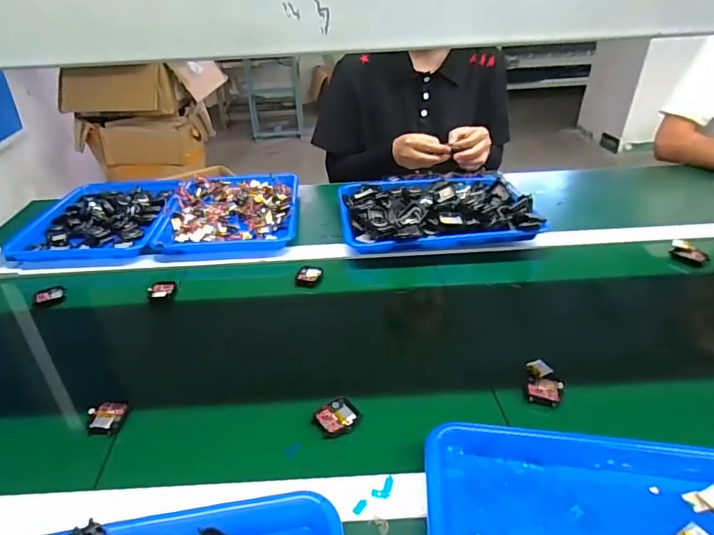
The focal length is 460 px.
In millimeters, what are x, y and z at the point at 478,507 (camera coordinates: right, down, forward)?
(102, 205, 405)

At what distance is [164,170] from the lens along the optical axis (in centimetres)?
187.8

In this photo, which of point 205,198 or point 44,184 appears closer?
point 205,198

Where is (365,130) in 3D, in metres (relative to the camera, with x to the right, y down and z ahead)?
(0.017, -0.310, 1.053)

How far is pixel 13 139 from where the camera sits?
162.4cm

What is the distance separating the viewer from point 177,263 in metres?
0.743

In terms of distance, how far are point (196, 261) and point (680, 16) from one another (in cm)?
67.0

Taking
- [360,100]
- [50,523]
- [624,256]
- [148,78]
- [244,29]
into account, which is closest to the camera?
[244,29]

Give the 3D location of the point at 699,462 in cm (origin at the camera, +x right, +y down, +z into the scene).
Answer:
(31.2, 17.9, 45.1)

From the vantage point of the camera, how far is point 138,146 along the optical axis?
5.937 ft

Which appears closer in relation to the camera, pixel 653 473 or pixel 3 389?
pixel 653 473

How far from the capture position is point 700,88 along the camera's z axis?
1064mm

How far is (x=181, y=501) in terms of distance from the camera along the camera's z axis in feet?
2.044

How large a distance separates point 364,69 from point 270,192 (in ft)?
1.133

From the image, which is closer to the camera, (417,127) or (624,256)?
(624,256)

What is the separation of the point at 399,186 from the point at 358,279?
25.0 cm

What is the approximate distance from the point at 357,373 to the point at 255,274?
0.220 metres

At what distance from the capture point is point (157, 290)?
2.186 feet

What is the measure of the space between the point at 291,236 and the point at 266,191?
6.10 inches

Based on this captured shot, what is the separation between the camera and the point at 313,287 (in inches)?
27.45

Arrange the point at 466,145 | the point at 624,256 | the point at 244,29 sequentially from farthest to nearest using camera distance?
the point at 466,145 > the point at 624,256 > the point at 244,29

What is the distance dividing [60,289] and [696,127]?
1.320 m

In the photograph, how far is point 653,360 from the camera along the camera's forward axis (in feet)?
4.421
